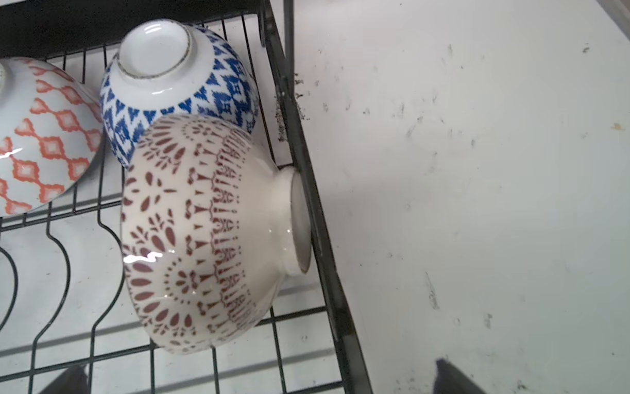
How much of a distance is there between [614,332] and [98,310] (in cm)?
30.3

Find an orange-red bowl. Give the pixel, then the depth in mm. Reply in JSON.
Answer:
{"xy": [20, 147], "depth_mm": 189}

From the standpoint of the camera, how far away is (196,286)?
0.129 metres

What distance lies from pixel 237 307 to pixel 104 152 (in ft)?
0.593

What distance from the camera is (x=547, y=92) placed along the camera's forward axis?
0.299 meters

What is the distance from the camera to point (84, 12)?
25.3cm

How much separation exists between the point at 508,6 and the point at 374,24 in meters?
0.119

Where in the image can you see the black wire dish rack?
(69, 2)

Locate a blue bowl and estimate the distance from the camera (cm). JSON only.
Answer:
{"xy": [197, 94], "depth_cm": 20.1}

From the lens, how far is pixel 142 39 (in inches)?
7.91

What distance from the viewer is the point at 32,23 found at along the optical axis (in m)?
0.247

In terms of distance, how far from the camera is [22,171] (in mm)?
192

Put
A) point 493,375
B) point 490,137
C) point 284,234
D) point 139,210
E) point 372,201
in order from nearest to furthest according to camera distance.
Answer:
1. point 139,210
2. point 284,234
3. point 493,375
4. point 372,201
5. point 490,137

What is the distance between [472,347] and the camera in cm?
22.2

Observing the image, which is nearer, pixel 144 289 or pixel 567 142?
pixel 144 289

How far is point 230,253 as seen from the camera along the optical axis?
13.4 centimetres

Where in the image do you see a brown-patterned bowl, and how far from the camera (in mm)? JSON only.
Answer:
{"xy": [197, 242], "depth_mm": 127}

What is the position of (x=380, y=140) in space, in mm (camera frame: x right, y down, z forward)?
(47, -41, 276)

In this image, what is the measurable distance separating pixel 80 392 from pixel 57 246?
177 mm

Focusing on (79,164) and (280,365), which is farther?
(79,164)

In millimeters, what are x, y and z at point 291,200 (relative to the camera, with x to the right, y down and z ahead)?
(-11, 1, 151)
